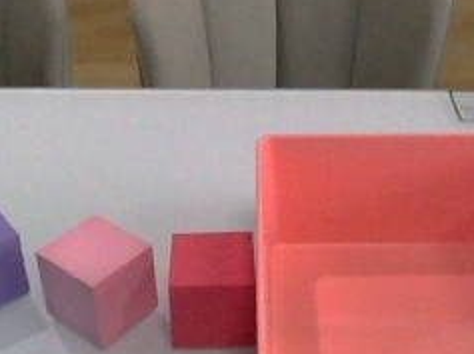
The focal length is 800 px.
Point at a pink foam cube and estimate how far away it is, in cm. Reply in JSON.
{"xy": [95, 271], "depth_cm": 55.7}
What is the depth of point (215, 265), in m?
0.560
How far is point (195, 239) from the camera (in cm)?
58.6
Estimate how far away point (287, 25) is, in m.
1.204
